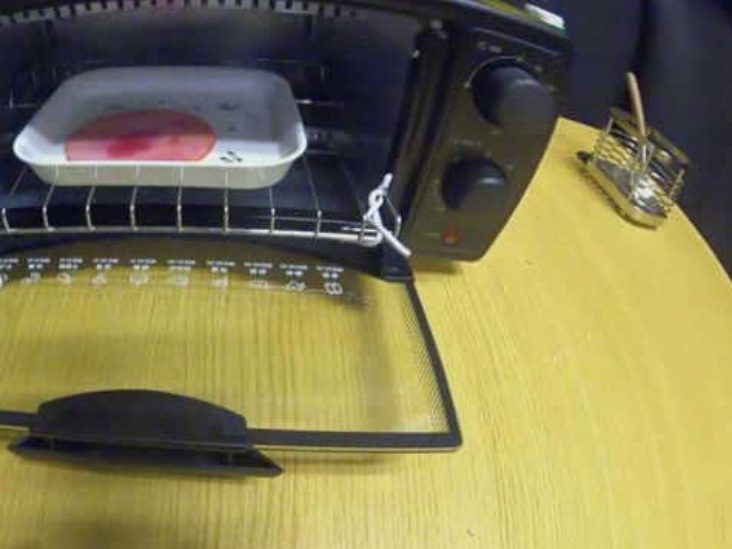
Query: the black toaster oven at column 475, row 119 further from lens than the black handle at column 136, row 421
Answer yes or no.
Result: yes
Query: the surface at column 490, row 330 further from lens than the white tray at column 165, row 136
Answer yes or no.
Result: yes
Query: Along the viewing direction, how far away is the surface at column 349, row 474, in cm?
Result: roughly 21 cm
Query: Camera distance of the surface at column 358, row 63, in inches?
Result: roughly 12 in
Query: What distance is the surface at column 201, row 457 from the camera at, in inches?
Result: roughly 7 in
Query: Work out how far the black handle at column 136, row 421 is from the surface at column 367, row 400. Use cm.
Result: roughly 11 cm
